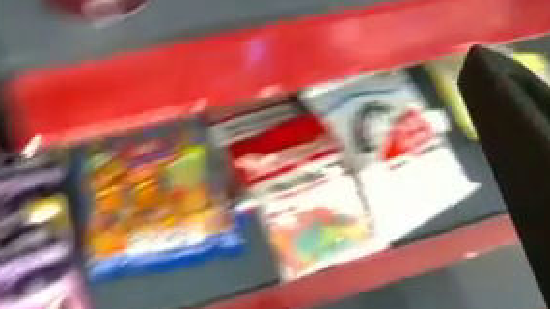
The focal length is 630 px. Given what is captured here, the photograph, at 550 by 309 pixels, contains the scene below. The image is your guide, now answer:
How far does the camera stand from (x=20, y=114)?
29.9cm

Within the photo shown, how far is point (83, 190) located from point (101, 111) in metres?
0.38

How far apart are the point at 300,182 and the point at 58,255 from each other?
0.903 ft

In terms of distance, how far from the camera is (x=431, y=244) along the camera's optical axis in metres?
0.79

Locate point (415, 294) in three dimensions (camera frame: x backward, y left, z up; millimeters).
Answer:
(-1126, -225, -227)

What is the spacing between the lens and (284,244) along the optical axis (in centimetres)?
71.3

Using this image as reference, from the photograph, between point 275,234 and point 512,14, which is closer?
point 512,14

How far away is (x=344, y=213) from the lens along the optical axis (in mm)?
740

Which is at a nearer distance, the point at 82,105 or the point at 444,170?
the point at 82,105

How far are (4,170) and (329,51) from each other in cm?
47.0

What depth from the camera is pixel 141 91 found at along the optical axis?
0.32 meters

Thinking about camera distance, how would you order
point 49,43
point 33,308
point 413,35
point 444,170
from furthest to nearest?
point 444,170
point 33,308
point 413,35
point 49,43

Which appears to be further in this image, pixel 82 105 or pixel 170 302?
pixel 170 302

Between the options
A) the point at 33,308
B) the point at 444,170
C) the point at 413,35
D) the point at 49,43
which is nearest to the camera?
the point at 49,43

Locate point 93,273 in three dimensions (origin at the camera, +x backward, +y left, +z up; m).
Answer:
(-0.642, 0.186, -0.121)

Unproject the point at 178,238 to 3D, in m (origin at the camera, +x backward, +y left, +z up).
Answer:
(-0.670, 0.103, -0.087)

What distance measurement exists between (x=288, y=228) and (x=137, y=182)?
17.2cm

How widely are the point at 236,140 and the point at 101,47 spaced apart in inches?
17.33

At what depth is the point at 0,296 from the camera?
2.016ft

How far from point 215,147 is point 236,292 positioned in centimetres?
16.3

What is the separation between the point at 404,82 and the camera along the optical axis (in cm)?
82.5

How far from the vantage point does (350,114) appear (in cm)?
78.1

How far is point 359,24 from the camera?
358 millimetres
